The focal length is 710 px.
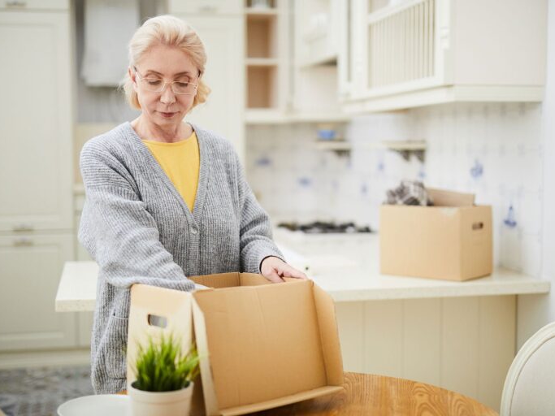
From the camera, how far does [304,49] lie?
392cm

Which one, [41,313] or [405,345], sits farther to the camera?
[41,313]

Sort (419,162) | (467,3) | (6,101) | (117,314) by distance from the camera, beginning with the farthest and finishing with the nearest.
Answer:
(6,101), (419,162), (467,3), (117,314)

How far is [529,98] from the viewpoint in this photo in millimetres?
2236

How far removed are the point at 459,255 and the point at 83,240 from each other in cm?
118

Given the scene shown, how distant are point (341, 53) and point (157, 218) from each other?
192 centimetres

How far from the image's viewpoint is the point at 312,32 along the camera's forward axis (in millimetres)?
3736

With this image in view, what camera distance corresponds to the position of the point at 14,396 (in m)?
3.49

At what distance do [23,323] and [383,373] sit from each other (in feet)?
7.53

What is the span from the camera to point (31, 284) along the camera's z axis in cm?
386

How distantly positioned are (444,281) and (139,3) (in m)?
2.90

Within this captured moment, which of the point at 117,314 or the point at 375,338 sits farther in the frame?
the point at 375,338

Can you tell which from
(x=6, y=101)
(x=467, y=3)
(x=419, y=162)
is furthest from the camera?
(x=6, y=101)

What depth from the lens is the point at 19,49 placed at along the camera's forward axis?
3788 mm

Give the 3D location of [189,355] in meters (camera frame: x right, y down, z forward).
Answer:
(-0.14, 0.24, 1.14)

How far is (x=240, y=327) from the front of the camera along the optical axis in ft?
4.04

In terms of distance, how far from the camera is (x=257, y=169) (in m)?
4.52

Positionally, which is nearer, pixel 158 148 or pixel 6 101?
pixel 158 148

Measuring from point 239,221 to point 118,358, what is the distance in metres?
0.43

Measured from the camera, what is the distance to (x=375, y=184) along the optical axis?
3.76 meters

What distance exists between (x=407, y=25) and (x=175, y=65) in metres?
1.17

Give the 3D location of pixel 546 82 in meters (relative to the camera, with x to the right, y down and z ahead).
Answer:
(0.84, -0.39, 2.23)

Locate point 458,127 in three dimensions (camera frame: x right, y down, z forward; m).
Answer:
(0.71, -0.31, 2.79)
